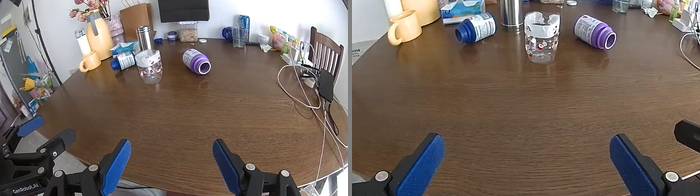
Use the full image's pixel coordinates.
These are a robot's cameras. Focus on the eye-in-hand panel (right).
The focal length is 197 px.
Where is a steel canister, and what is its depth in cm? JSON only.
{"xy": [511, 3], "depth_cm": 46.9}
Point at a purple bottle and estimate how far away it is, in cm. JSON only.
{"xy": [595, 31], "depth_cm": 40.1}
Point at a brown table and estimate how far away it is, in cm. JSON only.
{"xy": [515, 104], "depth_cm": 30.1}
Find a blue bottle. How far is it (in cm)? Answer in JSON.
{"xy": [477, 30], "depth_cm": 43.4}
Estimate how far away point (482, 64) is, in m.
0.389
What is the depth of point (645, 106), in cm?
28.5
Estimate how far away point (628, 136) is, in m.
0.243
